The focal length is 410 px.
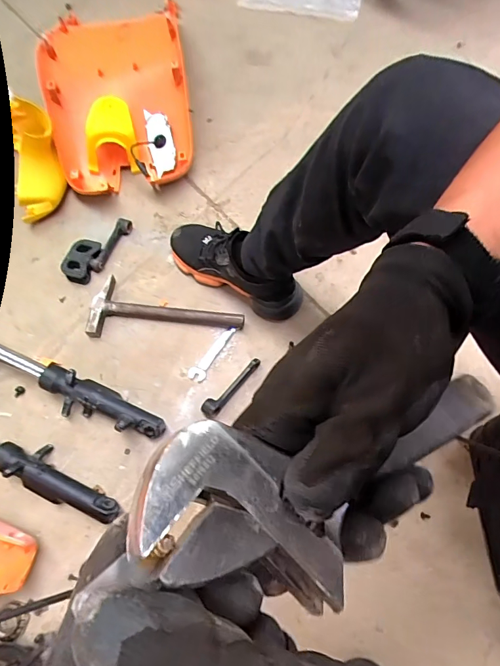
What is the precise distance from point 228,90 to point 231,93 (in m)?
0.016

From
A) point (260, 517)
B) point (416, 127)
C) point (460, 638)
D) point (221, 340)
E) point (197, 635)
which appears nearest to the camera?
point (197, 635)

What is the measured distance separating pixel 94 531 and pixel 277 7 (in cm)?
142.0

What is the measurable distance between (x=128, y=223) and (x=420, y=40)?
0.929 meters

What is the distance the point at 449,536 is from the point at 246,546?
1.895 ft

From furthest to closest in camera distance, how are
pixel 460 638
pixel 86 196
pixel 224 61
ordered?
pixel 224 61 → pixel 86 196 → pixel 460 638

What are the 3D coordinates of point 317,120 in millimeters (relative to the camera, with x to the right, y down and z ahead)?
(156, -495, 962)

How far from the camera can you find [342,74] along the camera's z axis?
1009 millimetres

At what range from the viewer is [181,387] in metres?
0.701

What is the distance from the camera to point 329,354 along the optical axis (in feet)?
0.546

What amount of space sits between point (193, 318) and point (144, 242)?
232 millimetres

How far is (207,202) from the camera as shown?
2.904ft

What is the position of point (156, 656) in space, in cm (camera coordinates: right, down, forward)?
(-2.2, 7.6, 9.7)

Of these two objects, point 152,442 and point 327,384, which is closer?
point 327,384

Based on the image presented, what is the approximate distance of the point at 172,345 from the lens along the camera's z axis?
2.425 feet

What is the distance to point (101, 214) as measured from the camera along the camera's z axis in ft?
2.926

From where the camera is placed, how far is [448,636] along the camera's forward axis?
21.35 inches

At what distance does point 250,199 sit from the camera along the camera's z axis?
88.1cm

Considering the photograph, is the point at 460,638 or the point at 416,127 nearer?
the point at 416,127

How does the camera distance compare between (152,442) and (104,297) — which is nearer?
(152,442)

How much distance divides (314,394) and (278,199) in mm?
410

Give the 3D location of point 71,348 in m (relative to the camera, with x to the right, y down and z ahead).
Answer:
(-0.321, 0.028, 0.744)

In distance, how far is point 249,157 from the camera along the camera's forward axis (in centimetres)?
92.0
